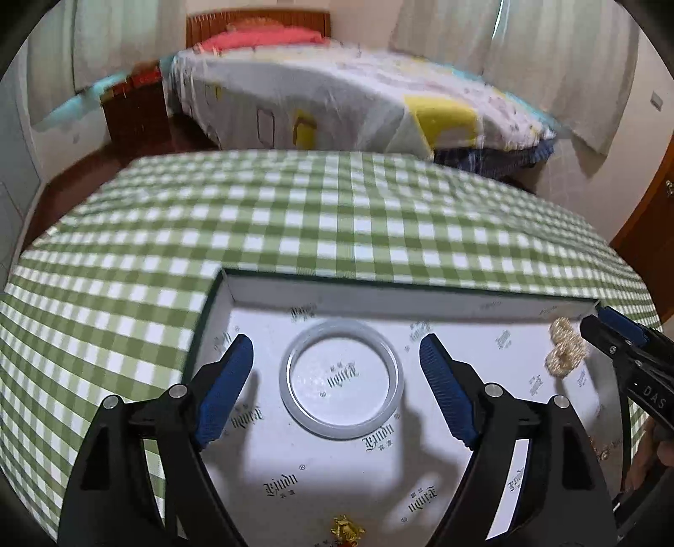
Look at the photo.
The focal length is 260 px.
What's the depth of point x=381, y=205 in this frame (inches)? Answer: 9.0 in.
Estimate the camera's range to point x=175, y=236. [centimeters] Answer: 18.9 cm.
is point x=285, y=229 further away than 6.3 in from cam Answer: Yep.
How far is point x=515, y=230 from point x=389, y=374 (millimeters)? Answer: 208 mm.
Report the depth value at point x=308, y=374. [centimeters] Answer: 13.7 cm.
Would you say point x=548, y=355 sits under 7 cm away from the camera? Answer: Nope.
